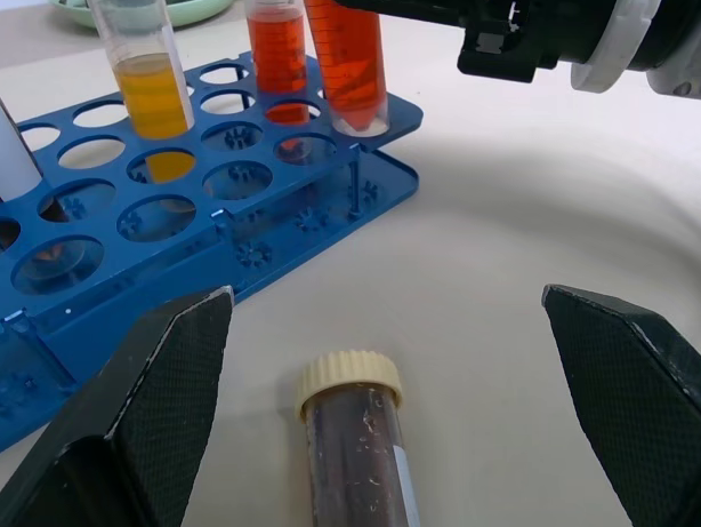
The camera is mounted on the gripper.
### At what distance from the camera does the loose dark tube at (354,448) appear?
12.7 centimeters.

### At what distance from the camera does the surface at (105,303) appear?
15.1 centimeters.

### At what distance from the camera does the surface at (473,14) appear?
14.6 centimeters.

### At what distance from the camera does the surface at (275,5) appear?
21.2 centimeters.

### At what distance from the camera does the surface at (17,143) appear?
16.9 centimeters.

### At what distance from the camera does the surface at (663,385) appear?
6.5 centimeters.

